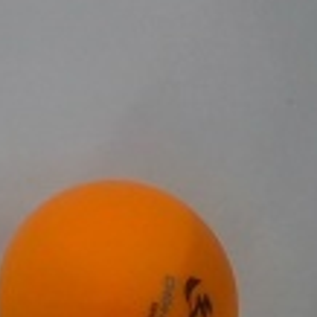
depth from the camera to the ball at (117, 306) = 9.3 cm.
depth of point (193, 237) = 10.3 cm.
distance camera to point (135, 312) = 9.3 cm.
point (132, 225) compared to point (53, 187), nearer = Point (132, 225).
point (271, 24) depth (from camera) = 19.2 cm.
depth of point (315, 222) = 16.0 cm.
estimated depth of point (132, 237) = 9.8 cm.
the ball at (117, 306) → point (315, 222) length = 7.9 cm.
